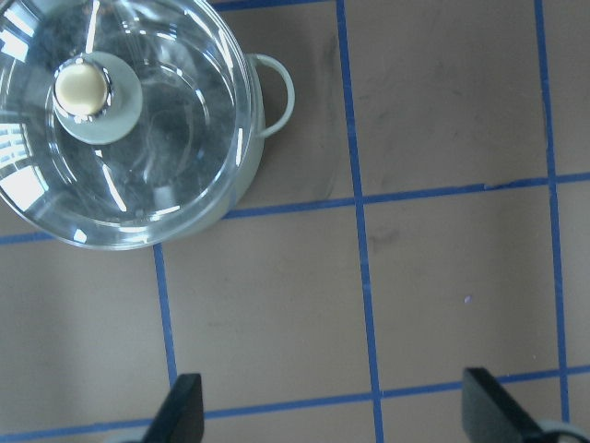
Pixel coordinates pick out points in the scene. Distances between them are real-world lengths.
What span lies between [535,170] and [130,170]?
457 millimetres

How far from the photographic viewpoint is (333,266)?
0.510m

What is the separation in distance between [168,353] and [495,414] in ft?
1.491

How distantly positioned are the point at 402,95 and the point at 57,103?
35.6cm

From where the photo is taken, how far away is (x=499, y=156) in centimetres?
50.7

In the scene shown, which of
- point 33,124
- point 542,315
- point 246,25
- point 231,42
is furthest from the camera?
point 542,315

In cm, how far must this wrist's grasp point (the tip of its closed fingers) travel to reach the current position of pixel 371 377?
39.2

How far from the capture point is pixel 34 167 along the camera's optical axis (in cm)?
38.6

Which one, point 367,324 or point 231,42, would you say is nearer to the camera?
point 231,42

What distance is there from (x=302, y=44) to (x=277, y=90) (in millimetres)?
60

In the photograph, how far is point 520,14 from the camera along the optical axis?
495 millimetres

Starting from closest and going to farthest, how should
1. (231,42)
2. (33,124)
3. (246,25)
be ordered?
1. (231,42)
2. (33,124)
3. (246,25)

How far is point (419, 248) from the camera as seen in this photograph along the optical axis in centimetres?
51.1

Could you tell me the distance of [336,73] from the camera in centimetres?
49.4

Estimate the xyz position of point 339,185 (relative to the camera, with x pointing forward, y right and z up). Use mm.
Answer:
(503, 46, 40)

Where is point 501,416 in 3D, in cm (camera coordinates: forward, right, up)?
(12.0, 5.7, -5.6)

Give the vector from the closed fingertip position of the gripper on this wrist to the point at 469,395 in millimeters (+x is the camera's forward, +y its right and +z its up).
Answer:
(-19, 45, 2)

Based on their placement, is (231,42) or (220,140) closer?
(231,42)

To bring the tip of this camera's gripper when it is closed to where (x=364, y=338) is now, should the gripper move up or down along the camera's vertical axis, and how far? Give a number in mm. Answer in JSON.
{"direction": "down", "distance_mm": 85}

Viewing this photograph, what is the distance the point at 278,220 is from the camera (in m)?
0.504

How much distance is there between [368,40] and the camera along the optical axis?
0.492 m

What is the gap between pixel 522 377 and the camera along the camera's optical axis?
1.725 feet

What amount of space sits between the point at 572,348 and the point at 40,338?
64.7 centimetres

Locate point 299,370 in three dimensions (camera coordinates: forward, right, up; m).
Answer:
(0.517, -0.002, -0.184)

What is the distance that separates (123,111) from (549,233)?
489 millimetres

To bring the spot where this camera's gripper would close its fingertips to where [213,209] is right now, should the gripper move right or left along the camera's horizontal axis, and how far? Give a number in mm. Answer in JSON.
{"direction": "left", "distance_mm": 94}

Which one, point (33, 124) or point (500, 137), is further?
point (500, 137)
